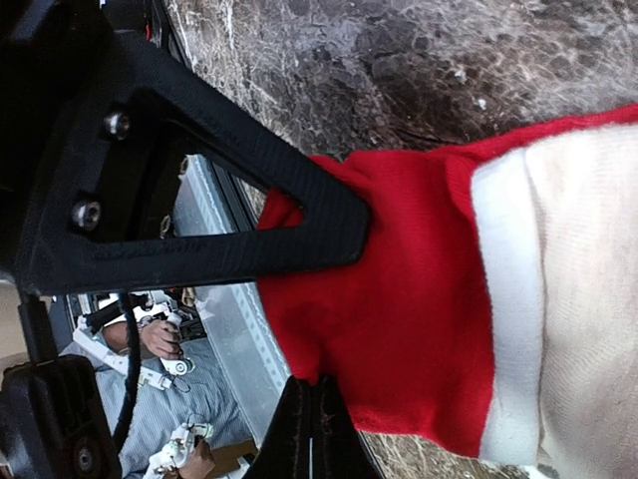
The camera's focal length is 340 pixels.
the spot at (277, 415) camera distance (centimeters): 8
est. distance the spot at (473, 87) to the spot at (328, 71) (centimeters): 6
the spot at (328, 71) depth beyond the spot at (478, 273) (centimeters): 4
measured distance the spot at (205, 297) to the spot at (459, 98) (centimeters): 47
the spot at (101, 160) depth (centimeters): 6
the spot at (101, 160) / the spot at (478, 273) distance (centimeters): 9
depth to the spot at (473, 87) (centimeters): 7
